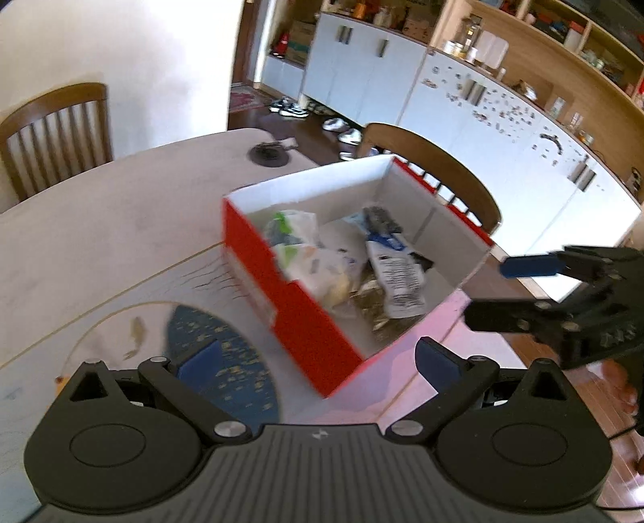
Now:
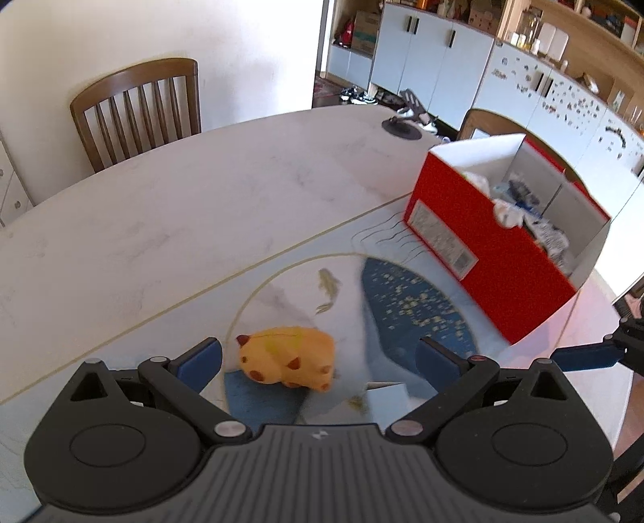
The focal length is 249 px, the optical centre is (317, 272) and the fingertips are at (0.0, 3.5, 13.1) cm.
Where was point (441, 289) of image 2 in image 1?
[248, 337]
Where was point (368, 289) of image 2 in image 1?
[172, 338]
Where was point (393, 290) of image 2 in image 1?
[195, 339]
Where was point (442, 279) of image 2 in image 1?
[252, 326]
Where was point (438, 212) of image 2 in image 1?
[242, 259]
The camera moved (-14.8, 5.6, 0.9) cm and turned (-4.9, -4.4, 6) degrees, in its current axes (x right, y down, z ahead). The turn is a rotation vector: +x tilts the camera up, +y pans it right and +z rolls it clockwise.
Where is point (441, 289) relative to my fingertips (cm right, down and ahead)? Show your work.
In image 1: (248, 337)
Lens distortion: too large to triangulate
Depth ≈ 25.6 cm
Right of the camera ≈ 14.1 cm
Down from the camera ≈ 1.9 cm
From the fingertips = (right, down, depth) − fingertips = (14.1, 1.9, 25.6) − (0.0, 3.5, 13.1) = (14.1, -1.6, 12.5) cm
Between the fingers? no
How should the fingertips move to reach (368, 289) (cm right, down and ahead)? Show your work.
In image 1: (172, 338)
Lens distortion: too large to triangulate
Depth ≈ 25.2 cm
Right of the camera ≈ 5.3 cm
Down from the camera ≈ 1.8 cm
From the fingertips = (right, down, depth) − fingertips = (5.3, 1.8, 25.2) − (0.0, 3.5, 13.1) = (5.3, -1.7, 12.1) cm
Between the fingers? no
